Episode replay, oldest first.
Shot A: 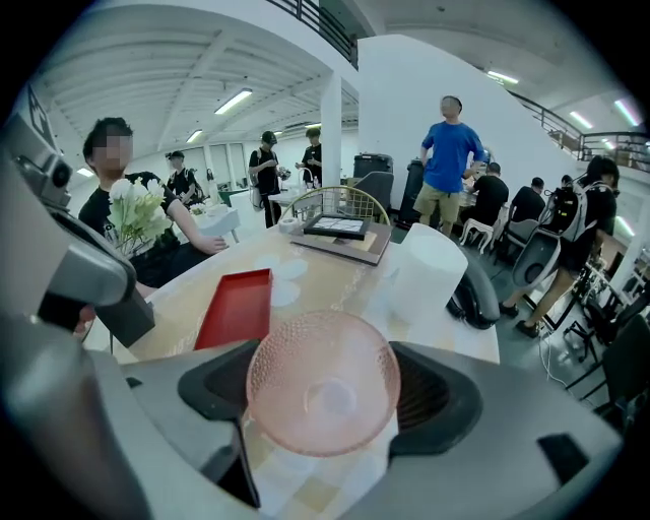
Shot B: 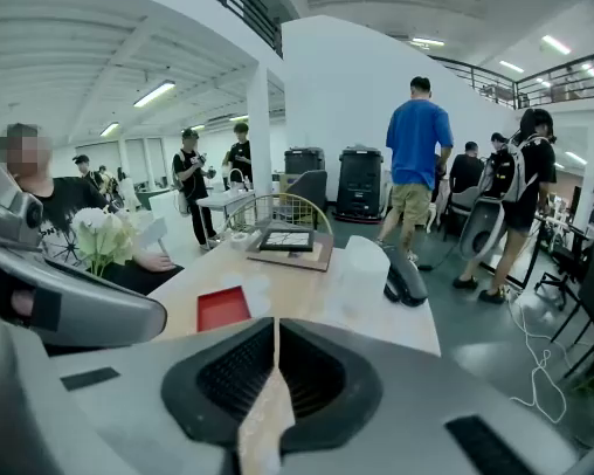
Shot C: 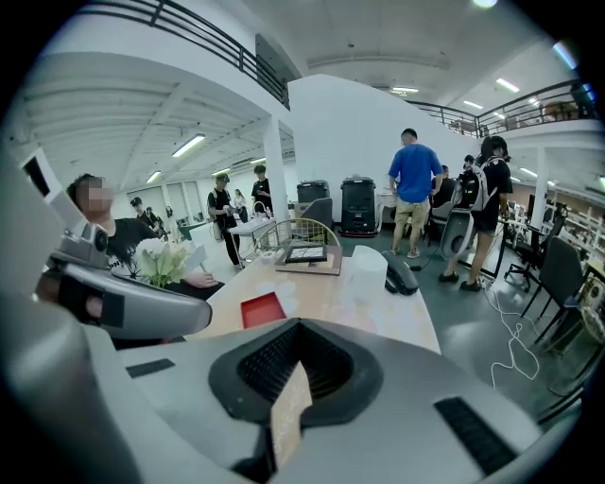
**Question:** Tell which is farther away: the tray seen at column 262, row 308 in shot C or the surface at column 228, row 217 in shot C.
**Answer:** surface at column 228, row 217 in shot C

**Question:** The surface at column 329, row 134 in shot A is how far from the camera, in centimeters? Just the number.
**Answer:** 186

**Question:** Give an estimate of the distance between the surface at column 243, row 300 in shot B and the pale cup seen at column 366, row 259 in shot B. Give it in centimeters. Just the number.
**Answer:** 26

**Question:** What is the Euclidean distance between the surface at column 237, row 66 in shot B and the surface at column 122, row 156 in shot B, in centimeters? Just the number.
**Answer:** 409

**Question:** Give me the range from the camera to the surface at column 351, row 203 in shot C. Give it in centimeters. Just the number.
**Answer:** 241

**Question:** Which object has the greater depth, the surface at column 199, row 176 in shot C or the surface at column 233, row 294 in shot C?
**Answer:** surface at column 199, row 176 in shot C

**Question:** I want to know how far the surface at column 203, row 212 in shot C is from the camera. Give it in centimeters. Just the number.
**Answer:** 475

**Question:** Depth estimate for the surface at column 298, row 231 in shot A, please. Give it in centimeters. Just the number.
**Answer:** 40

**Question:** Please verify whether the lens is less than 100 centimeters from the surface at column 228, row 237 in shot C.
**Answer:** Nope.

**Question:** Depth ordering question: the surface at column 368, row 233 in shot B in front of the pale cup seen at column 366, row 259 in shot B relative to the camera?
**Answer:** Nope.

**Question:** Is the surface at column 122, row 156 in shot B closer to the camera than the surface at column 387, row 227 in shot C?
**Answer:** Nope.

